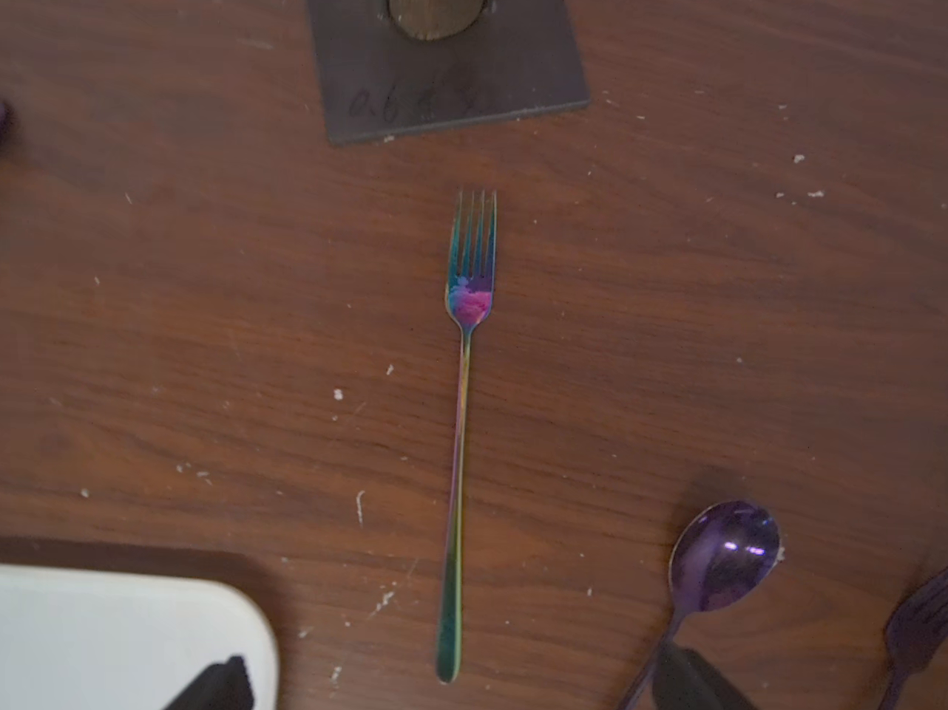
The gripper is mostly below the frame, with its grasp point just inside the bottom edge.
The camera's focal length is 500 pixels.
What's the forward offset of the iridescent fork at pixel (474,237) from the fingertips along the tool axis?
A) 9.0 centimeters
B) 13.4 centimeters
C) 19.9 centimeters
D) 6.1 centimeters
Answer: C
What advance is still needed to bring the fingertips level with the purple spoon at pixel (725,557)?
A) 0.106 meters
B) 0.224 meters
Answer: A
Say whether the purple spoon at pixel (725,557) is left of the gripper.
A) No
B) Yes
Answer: A
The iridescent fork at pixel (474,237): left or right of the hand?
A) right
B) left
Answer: A
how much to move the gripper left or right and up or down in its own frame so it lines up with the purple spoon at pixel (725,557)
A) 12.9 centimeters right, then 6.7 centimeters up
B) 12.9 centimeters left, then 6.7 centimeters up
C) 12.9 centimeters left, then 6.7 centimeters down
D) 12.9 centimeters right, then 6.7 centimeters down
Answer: D
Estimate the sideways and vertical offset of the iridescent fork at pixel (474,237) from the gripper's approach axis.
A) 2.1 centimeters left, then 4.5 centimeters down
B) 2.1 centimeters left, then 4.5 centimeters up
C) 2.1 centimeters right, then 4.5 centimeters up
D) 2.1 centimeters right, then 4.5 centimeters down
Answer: C
